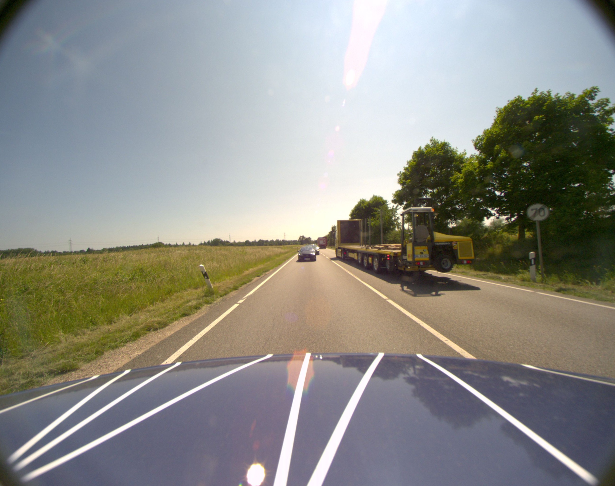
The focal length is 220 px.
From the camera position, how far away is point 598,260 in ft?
28.8

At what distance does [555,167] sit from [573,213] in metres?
3.26

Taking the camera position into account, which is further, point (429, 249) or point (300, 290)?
point (300, 290)

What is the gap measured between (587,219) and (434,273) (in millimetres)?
9237

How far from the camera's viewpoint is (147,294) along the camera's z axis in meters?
7.22

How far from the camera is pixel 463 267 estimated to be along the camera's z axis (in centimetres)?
577

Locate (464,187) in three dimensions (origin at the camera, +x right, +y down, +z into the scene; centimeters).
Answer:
(1041, -389, 1445)

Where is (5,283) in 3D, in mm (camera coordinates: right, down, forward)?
(-9030, 1146, 6430)

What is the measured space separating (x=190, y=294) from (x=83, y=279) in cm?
333

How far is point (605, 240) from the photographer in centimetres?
881

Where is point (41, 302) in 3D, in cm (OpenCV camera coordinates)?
(-729, 155, 590)

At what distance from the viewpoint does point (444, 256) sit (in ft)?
19.0

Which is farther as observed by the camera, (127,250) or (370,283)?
(127,250)

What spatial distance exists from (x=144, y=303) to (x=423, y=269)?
8308 mm

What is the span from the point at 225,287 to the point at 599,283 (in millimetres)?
13183

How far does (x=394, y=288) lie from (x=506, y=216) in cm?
1204

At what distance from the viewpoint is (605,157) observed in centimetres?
1027

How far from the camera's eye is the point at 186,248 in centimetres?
2839

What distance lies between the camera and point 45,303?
6039 mm

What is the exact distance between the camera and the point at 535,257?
36.3 ft

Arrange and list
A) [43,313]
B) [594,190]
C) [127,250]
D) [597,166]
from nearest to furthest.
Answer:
[43,313] < [594,190] < [597,166] < [127,250]

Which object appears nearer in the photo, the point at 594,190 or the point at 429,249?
the point at 429,249

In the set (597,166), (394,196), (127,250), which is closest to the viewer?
(597,166)
